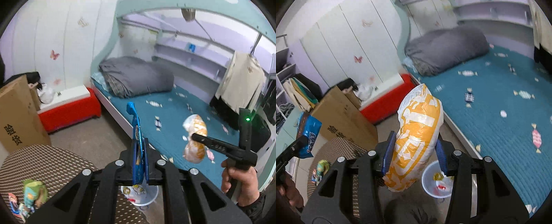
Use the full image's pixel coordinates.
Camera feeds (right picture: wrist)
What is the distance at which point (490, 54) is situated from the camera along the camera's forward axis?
84.2cm

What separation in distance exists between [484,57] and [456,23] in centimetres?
89.0

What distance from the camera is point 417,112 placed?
103mm

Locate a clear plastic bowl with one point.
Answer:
(437,180)

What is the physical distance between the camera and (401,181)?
9.2cm

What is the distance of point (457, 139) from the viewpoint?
2.880 ft

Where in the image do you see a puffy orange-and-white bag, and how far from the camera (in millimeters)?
(417, 137), 94 millimeters

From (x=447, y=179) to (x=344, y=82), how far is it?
5.064 feet

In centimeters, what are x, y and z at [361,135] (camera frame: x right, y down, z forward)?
(-56.9, 31.8, 101.6)

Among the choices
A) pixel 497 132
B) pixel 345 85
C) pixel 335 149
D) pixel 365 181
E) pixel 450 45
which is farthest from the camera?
pixel 345 85

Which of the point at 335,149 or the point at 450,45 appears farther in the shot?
the point at 450,45

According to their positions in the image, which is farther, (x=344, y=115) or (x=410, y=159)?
(x=344, y=115)

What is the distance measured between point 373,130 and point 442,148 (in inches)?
53.28

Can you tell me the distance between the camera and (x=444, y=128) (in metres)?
1.01

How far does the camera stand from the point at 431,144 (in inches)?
3.74

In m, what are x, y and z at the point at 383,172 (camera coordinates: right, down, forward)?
(-0.022, 0.046, 0.061)

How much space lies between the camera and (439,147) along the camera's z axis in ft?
0.29

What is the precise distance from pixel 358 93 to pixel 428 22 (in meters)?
1.38

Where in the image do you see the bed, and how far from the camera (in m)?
(500,107), 0.452 m

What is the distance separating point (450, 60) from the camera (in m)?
0.85
